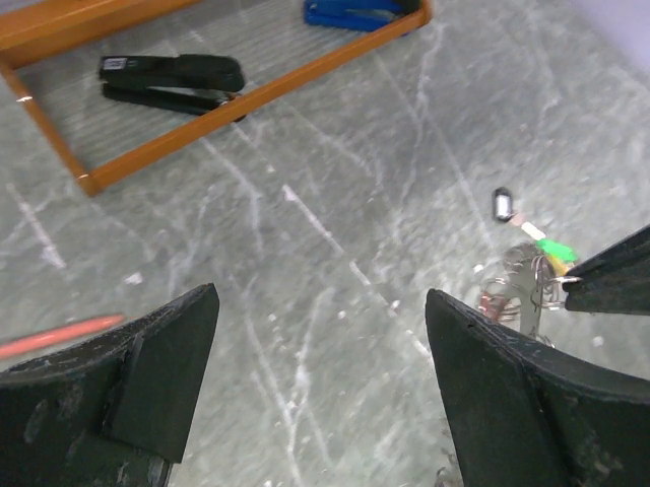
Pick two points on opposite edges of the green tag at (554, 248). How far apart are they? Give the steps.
True size ≈ 5.2 cm
Edge pixels: (538, 241), (576, 259)
Apparent size = √((576 − 538)² + (259 − 241)²) = 42 px
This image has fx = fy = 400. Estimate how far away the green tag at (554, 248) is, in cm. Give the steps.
Distance = focal length × true size / apparent size = 400 × 5.2 / 42 = 49.5 cm
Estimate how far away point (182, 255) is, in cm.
39.4
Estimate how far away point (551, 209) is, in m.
0.500
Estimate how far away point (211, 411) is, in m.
0.352
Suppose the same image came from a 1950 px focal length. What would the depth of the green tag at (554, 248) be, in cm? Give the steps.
Distance = focal length × true size / apparent size = 1950 × 5.2 / 42 = 241.4 cm
